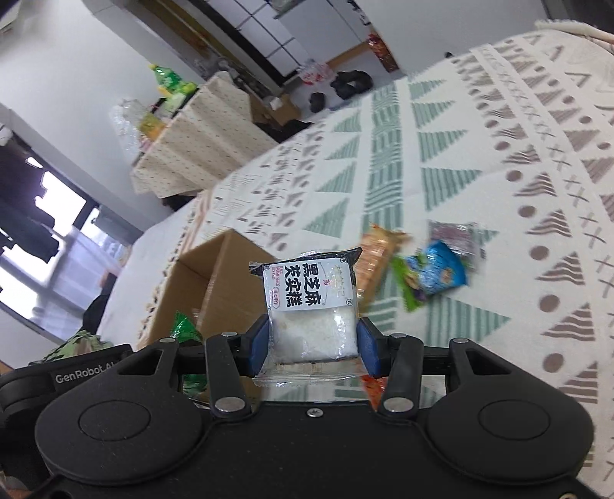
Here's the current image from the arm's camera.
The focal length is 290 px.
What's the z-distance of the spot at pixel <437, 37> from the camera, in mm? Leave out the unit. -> 1022
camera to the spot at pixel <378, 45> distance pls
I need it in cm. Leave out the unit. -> 141.0
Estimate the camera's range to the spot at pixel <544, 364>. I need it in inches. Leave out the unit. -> 5.5
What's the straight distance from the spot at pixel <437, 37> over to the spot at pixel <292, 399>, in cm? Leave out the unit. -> 156.7
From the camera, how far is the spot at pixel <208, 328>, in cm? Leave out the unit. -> 26.3
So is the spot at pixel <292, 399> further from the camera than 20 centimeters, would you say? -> yes
